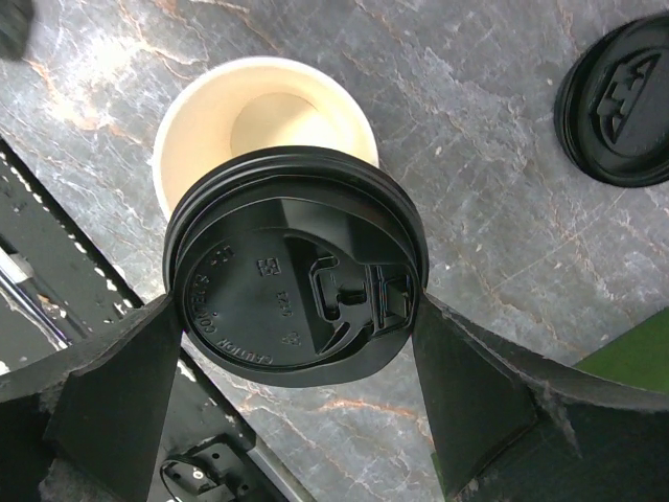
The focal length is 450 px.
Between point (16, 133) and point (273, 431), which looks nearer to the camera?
point (16, 133)

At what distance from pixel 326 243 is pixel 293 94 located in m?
0.166

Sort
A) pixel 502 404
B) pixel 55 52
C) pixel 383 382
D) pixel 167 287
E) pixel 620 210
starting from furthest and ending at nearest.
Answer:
pixel 383 382, pixel 620 210, pixel 55 52, pixel 167 287, pixel 502 404

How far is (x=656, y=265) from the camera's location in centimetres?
32.5

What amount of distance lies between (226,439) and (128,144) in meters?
0.237

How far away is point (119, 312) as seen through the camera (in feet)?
1.032

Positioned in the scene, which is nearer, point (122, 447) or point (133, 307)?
point (122, 447)

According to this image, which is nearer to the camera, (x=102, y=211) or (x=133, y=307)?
(x=102, y=211)

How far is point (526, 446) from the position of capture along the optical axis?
0.075 m

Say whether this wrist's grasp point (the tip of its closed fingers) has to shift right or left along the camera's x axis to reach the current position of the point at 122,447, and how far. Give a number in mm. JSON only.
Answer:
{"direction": "left", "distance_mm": 32}

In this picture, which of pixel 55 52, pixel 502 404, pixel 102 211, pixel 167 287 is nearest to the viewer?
pixel 502 404

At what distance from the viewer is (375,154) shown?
18.0 cm

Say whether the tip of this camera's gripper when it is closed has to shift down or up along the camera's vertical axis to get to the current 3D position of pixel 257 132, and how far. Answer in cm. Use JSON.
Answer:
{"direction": "up", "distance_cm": 9.0}

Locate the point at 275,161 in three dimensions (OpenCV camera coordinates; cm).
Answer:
(-1.7, -2.5, 12.8)

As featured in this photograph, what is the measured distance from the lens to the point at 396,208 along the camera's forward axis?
0.135m

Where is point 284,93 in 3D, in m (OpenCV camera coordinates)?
(-0.029, -0.093, 0.264)

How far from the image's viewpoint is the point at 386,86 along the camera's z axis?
27.3 cm

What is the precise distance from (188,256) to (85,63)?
0.201 metres

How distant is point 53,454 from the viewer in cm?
6.7

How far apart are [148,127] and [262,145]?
0.072m

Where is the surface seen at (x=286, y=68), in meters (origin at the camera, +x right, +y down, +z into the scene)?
(-0.018, -0.067, 0.164)

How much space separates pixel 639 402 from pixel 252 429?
34.1 centimetres

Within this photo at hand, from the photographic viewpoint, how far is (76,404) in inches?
2.90

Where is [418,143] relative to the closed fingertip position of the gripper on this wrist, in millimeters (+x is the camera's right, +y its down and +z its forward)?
(65, -84, 137)

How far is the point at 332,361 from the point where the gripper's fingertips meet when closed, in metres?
0.024

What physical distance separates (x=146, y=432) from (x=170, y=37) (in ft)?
0.755

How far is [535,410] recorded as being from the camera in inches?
2.83
